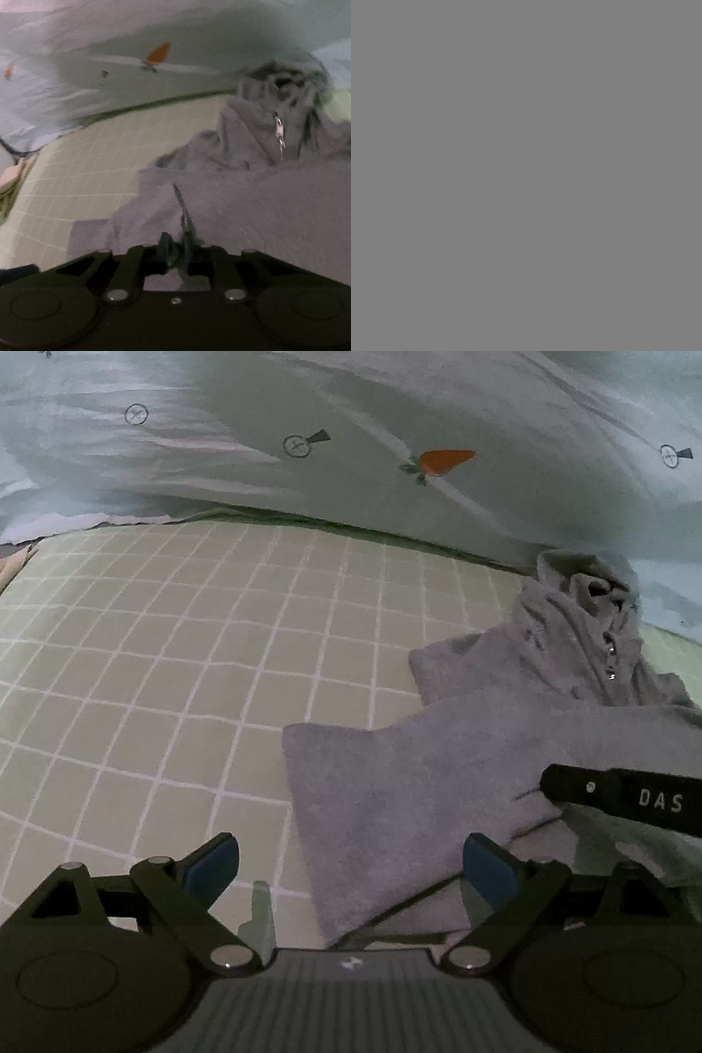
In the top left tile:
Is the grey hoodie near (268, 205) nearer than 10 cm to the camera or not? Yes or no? No.
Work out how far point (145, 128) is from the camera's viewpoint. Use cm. 36.7 cm.
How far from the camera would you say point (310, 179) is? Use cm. 16.8 cm.
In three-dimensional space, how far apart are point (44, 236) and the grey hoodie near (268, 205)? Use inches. 12.7 in.
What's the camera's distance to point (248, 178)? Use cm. 19.7 cm.
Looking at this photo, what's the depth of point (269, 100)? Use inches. 10.6 in.
